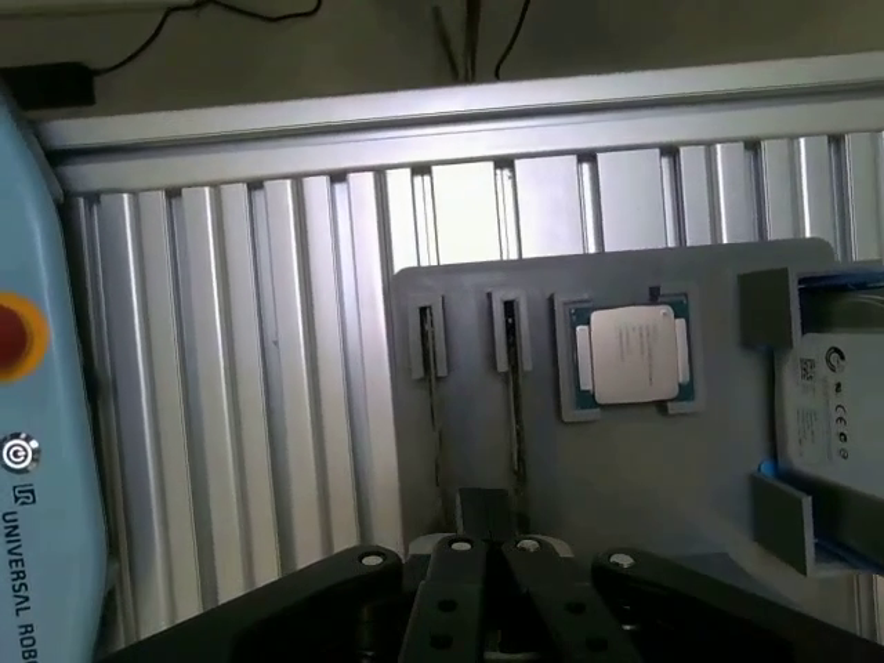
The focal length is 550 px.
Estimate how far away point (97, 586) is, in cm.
22.9
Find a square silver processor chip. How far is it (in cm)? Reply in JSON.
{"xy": [633, 339], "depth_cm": 23.8}
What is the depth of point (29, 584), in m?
0.226
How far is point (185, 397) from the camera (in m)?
0.258
